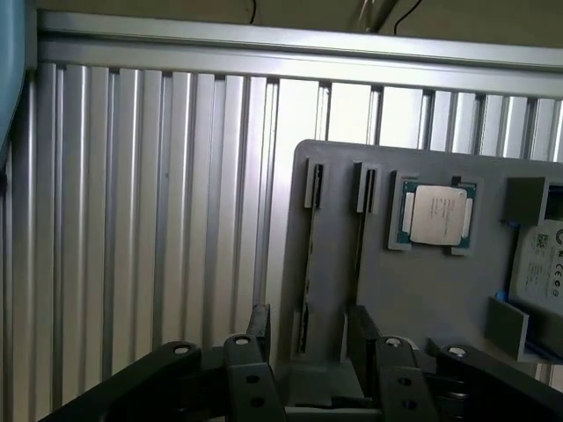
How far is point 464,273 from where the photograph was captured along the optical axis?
26.6 cm

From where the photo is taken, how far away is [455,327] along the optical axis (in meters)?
0.270

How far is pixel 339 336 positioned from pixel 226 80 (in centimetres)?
21.4

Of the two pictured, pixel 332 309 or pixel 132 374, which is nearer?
pixel 132 374

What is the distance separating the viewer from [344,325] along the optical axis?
26.6 centimetres

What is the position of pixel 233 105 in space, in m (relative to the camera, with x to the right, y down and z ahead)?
(-0.036, -0.082, 0.261)

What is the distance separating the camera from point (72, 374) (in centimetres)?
27.3

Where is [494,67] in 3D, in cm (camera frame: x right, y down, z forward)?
(16.4, -11.3, 26.2)

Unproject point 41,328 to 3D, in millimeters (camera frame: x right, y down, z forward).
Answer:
(-189, 90, 271)

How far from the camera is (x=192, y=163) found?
26.4 centimetres

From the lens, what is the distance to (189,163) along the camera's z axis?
265mm

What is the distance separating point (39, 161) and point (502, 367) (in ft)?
1.016

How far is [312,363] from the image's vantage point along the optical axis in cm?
27.1

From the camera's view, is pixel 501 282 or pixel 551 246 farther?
pixel 501 282

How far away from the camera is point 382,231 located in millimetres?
263

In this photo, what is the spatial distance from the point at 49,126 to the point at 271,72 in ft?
0.569

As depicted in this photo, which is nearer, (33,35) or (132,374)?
(132,374)

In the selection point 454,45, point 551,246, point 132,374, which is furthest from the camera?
point 454,45

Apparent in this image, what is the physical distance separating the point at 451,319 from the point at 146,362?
0.250m

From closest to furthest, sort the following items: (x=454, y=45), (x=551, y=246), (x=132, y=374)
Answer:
(x=132, y=374)
(x=551, y=246)
(x=454, y=45)

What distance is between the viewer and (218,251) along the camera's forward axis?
269 mm

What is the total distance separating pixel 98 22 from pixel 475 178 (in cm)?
30.0

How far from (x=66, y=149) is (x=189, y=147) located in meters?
0.095
